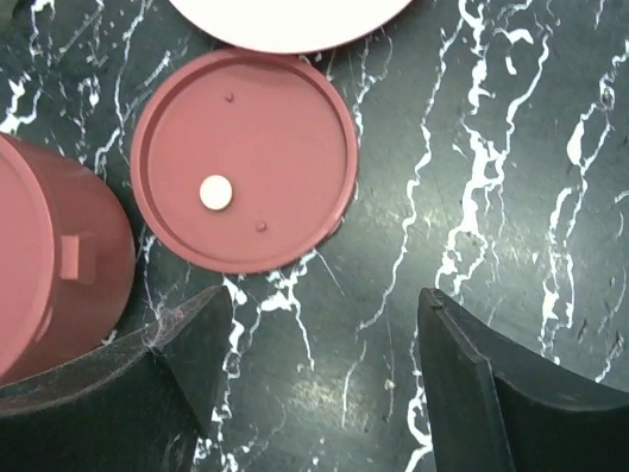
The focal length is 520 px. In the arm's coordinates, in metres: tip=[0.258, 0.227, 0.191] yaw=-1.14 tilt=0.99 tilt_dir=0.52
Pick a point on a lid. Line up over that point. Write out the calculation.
Lid: at (246, 134)
Where the gripper would land: (365, 297)
Error right in the picture ≈ -0.076 m
Error up in the picture ≈ 0.104 m
Picture right, in the arm's axes = (cos(yaw), sin(yaw)) = (cos(-1.14), sin(-1.14)) = (0.418, -0.909)
Picture up, in the arm's axes = (-sin(yaw), cos(yaw)) = (0.909, 0.418)
Move = error right × picture right + error up × picture up = -0.076 × (0.418, -0.909) + 0.104 × (0.909, 0.418) = (0.063, 0.113) m
New position = tip + move = (0.258, 0.227) + (0.063, 0.113) = (0.321, 0.340) m
Distance to move = √(0.063² + 0.113²) = 0.129 m
Lined up before moving (within 0.02 m)? 0.129 ≥ 0.02, so no
